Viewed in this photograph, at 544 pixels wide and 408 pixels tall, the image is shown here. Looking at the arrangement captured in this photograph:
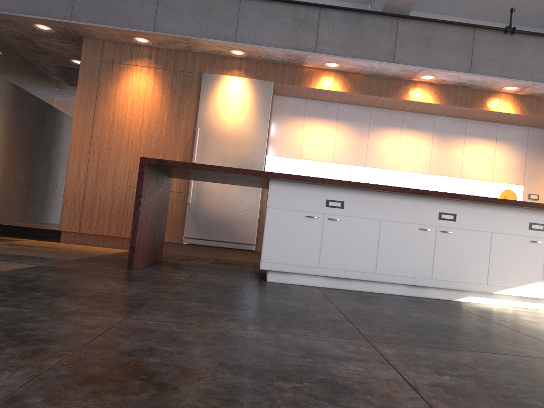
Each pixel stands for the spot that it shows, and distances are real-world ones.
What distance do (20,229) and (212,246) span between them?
97.9 inches

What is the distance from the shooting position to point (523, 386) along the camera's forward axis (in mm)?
1686

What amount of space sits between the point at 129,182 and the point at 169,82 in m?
1.43

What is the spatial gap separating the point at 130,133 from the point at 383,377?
5448mm

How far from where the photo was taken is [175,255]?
6075mm

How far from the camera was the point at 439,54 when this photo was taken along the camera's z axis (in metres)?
5.99

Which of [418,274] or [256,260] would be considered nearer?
[418,274]

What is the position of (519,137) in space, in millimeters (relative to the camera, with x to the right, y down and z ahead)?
(3432, -1163, 7107)

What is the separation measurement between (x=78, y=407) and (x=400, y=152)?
640cm

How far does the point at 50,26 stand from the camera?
234 inches

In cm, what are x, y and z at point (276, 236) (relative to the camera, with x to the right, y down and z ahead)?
(-14, 19, 417)

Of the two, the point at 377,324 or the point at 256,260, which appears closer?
the point at 377,324

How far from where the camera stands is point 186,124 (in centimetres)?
625

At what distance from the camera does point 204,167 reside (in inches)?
159

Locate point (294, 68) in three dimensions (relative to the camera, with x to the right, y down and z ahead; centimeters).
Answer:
(3, -198, 637)

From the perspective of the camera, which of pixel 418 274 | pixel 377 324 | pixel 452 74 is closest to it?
pixel 377 324

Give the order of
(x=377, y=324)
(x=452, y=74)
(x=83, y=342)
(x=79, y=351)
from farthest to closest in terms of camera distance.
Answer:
1. (x=452, y=74)
2. (x=377, y=324)
3. (x=83, y=342)
4. (x=79, y=351)

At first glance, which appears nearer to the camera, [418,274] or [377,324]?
[377,324]

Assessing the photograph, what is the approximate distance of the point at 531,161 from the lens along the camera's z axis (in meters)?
7.11

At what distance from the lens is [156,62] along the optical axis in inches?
246

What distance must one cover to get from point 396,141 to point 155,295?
506 cm

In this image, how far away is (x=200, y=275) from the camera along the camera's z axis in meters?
4.12

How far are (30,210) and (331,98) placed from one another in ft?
16.7
